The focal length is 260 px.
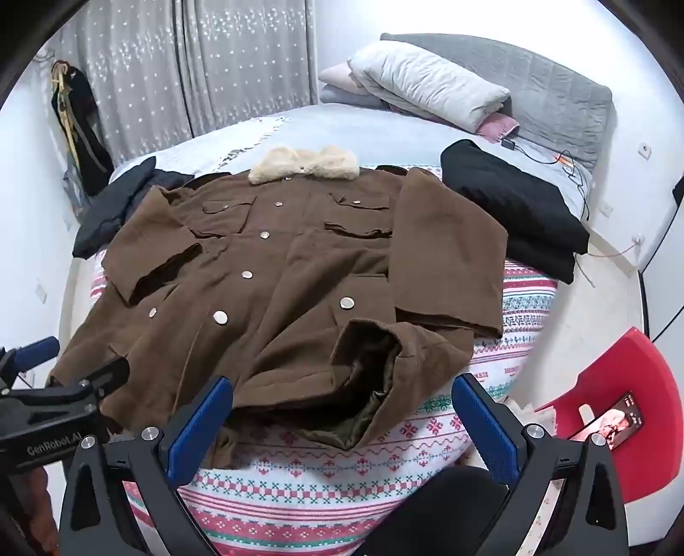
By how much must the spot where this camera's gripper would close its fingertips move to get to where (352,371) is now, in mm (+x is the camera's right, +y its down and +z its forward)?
(6, 8, 33)

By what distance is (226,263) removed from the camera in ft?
1.186

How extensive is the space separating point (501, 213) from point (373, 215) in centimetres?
22.3

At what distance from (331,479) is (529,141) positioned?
172.6 centimetres

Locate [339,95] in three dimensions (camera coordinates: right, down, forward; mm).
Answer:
(-20, -1354, 1368)

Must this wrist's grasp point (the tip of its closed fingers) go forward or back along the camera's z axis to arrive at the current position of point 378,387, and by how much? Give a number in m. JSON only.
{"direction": "forward", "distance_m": 0.040}

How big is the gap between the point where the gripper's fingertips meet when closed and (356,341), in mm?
35

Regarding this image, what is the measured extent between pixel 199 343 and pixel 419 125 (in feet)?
3.919

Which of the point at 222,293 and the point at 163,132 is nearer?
the point at 222,293

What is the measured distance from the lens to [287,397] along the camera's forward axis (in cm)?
16.6

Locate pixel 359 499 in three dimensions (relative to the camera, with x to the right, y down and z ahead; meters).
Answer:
(0.016, 0.183, 0.194)

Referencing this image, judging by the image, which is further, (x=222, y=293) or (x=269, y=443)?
(x=222, y=293)

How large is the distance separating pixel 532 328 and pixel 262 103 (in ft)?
8.449

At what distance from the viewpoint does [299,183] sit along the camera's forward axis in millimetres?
521

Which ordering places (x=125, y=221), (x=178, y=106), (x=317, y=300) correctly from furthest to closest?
(x=178, y=106)
(x=125, y=221)
(x=317, y=300)

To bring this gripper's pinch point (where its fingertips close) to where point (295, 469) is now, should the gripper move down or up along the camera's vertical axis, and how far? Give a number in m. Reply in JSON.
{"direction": "down", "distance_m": 0.118}

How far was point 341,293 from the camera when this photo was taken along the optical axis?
1.031ft

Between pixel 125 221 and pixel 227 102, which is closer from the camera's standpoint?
pixel 125 221

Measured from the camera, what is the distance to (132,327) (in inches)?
11.22

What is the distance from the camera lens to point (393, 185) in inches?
19.27

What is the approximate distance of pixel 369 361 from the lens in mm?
164

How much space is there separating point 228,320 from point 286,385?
15.2 cm

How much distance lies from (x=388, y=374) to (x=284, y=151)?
629mm

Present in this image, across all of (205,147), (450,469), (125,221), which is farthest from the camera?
(205,147)

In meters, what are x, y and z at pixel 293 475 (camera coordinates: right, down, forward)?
(-0.045, 0.160, 0.202)

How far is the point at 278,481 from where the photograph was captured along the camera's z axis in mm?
197

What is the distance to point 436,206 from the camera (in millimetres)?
386
